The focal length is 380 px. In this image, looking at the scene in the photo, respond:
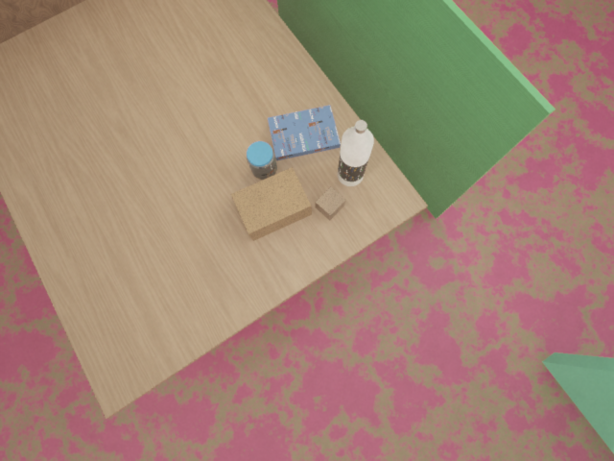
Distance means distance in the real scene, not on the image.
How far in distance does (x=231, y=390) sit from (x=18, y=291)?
1.13m

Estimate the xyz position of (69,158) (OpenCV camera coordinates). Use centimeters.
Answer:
(-81.9, -24.7, 130.0)

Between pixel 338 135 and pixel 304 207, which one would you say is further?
pixel 338 135

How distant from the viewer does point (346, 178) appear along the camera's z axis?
3.904 feet

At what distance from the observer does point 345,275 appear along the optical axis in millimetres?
1778

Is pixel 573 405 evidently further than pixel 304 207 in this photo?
Yes

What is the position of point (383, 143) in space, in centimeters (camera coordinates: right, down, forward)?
(38.0, -43.2, 187.6)

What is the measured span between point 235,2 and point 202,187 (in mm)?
764

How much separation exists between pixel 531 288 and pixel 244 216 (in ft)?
4.61

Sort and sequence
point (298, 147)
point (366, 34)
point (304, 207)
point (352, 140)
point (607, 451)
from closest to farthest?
point (352, 140), point (304, 207), point (298, 147), point (366, 34), point (607, 451)

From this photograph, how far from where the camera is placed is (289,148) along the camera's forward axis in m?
1.26

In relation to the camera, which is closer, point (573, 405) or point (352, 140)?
point (352, 140)

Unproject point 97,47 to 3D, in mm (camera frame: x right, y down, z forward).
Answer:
(-787, -686, 1415)

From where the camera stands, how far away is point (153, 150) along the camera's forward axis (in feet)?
4.27

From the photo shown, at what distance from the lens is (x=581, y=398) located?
1533mm

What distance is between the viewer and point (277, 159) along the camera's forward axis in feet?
4.18

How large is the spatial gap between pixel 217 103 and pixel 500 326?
1528 millimetres

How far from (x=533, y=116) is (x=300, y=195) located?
0.66 metres

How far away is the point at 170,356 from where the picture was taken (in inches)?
44.30

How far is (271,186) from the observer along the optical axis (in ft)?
3.79

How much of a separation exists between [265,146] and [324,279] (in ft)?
2.66

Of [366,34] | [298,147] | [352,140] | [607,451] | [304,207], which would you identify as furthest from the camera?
[607,451]

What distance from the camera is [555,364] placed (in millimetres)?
1564
